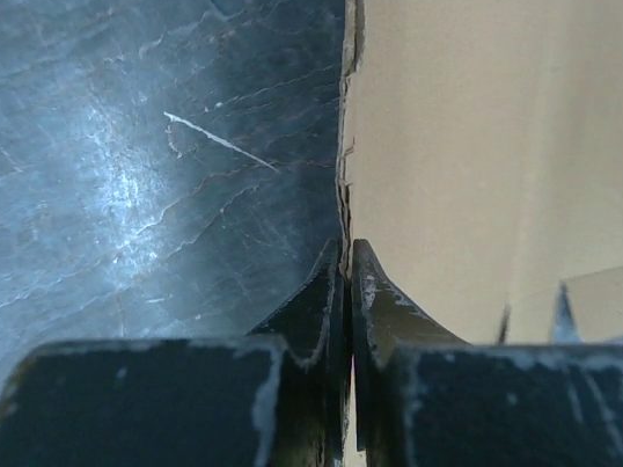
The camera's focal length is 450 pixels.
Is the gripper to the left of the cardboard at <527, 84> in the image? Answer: yes
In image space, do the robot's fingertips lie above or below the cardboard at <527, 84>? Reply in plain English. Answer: In the 2D image, the robot's fingertips are below the cardboard at <527, 84>.
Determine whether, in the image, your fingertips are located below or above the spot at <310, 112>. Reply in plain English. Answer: In the image, the fingertips are below the spot at <310, 112>.
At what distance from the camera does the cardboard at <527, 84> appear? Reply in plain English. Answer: From where the picture was taken, the cardboard at <527, 84> is about 296mm away.
